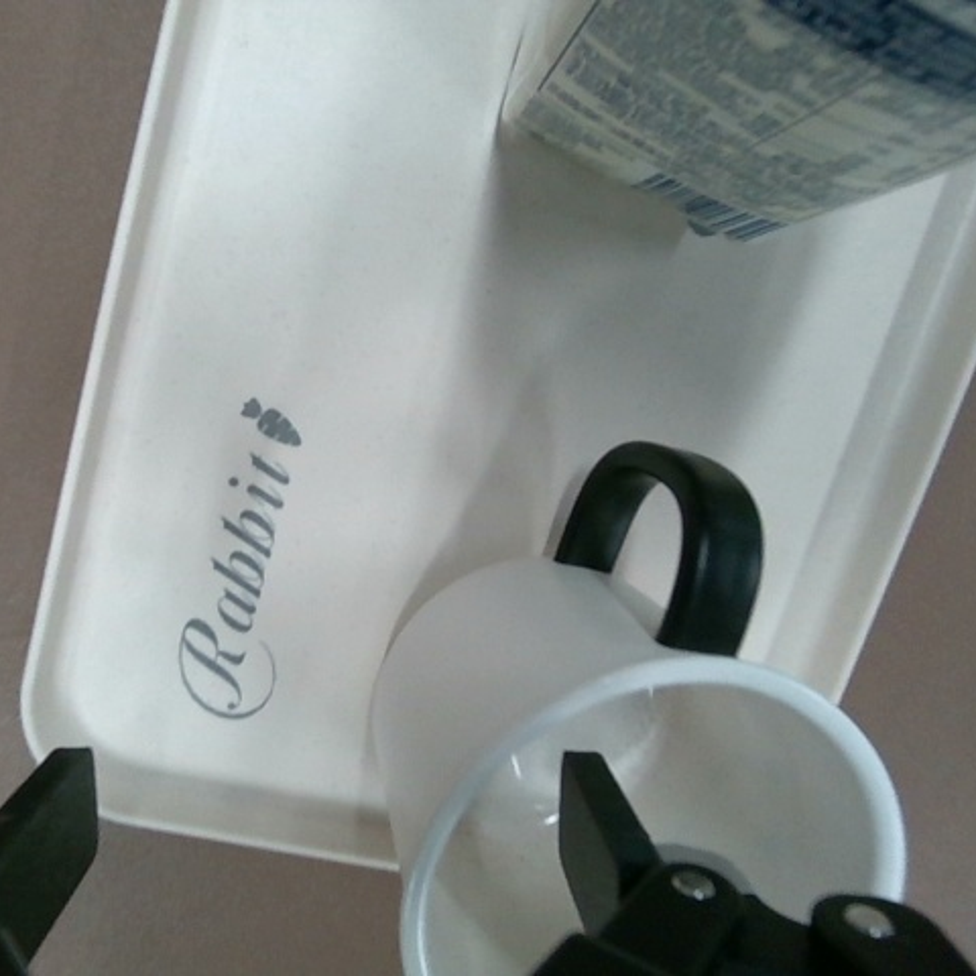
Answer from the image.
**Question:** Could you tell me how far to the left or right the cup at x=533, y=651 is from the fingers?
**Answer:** right 1.6 in

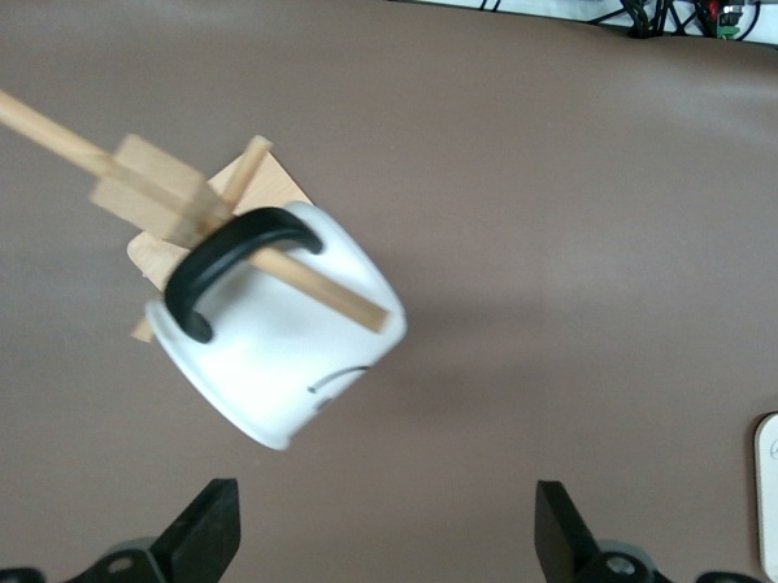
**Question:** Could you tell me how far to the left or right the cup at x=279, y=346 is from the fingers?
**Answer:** left 1.8 in

